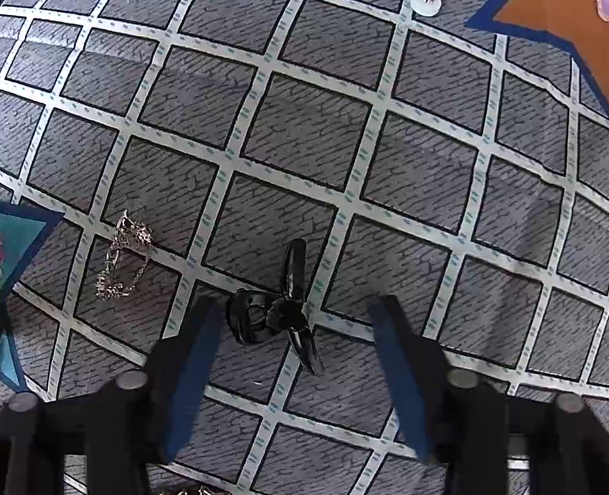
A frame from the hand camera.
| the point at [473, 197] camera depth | 12.6 cm |
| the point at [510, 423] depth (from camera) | 7.1 cm |
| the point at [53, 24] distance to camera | 12.6 cm |
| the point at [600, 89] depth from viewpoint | 12.7 cm |
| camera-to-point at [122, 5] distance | 12.6 cm |
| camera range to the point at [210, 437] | 12.6 cm |
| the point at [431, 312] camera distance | 12.6 cm |
